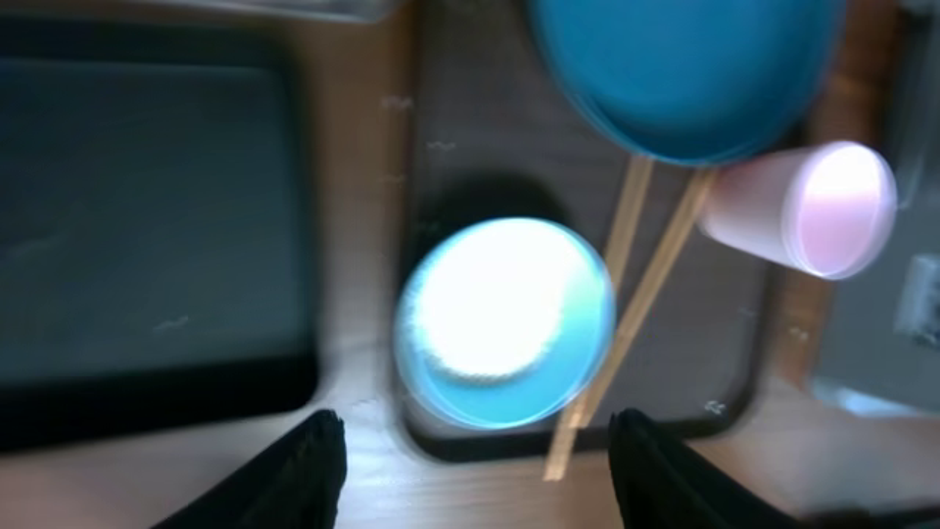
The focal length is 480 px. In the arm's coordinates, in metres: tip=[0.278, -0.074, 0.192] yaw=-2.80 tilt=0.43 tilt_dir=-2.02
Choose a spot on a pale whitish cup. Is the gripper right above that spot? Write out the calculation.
Pale whitish cup: at (801, 204)
Spot straight below the gripper: (367, 270)
Offset right in the picture ≈ 0.223 m
Offset up in the picture ≈ 0.042 m
Picture right, in the arm's axes = (cos(yaw), sin(yaw)) = (cos(-2.80), sin(-2.80)) = (-0.942, -0.335)
Picture up, in the arm's axes = (-sin(yaw), cos(yaw)) = (0.335, -0.942)
Move = offset right × picture right + offset up × picture up = 0.223 × (-0.942, -0.335) + 0.042 × (0.335, -0.942) = (-0.196, -0.114) m
New position = tip + move = (0.278, -0.074) + (-0.196, -0.114) = (0.082, -0.188) m
Distance to move = √((-0.196)² + (-0.114)²) = 0.227 m
Lined up (within 0.02 m)? 0.227 ≥ 0.02, so no
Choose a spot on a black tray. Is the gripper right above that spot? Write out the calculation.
Black tray: at (157, 271)
Spot straight below the gripper: (367, 270)
Offset right in the picture ≈ -0.110 m
Offset up in the picture ≈ 0.005 m
Picture right, in the arm's axes = (cos(yaw), sin(yaw)) = (cos(-2.80), sin(-2.80)) = (-0.942, -0.335)
Picture up, in the arm's axes = (-sin(yaw), cos(yaw)) = (0.335, -0.942)
Move = offset right × picture right + offset up × picture up = -0.110 × (-0.942, -0.335) + 0.005 × (0.335, -0.942) = (0.105, 0.032) m
New position = tip + move = (0.278, -0.074) + (0.105, 0.032) = (0.383, -0.042) m
Distance to move = √(0.105² + 0.032²) = 0.110 m
Lined up (within 0.02 m)? 0.110 ≥ 0.02, so no
